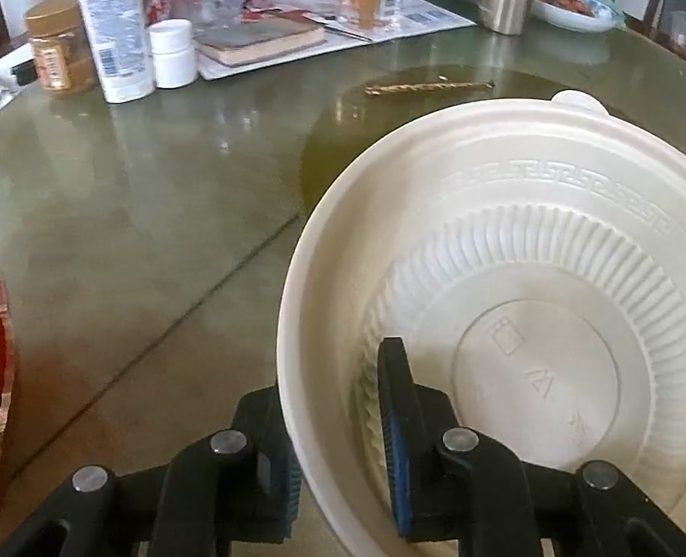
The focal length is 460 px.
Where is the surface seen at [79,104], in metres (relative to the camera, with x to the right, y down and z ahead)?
(-0.247, -0.156, 0.358)

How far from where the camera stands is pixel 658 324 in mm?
127

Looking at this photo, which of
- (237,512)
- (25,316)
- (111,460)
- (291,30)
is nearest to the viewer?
(237,512)

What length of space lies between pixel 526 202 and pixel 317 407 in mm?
98

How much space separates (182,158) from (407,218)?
241mm

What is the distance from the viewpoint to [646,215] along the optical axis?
0.127m

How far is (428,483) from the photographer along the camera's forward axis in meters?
0.074

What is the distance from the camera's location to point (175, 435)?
0.199m

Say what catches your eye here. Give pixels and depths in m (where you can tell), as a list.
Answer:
- round glass-topped table (139, 236)
- large cream plastic plate (574, 311): 0.141 m

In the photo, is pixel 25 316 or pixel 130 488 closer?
pixel 130 488

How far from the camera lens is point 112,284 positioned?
247 millimetres

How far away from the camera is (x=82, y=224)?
27.3 cm

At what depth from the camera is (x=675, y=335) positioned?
12.2 centimetres

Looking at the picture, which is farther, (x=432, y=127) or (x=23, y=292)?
(x=23, y=292)

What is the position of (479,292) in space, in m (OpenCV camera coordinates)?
(0.043, 0.005, 0.143)

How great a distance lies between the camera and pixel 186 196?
0.292 m

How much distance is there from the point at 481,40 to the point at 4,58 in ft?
1.963

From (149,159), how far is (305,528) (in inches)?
10.56
